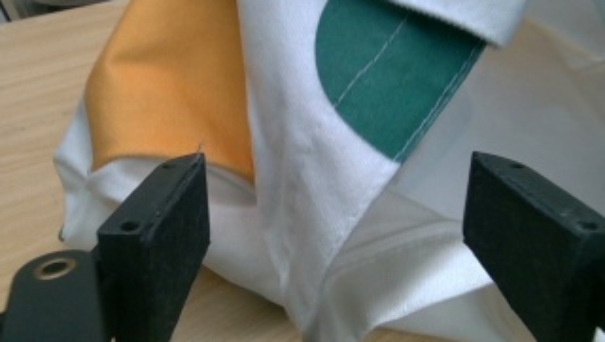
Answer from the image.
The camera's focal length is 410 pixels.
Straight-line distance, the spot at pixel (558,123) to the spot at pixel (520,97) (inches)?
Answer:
1.2 in
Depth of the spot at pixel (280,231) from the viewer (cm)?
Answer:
14.3 cm
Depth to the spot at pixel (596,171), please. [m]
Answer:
0.279 m
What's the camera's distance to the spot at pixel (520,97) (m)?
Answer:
0.302 m
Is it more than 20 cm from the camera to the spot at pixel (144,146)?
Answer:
no
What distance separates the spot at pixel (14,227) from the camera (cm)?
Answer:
25.3 cm
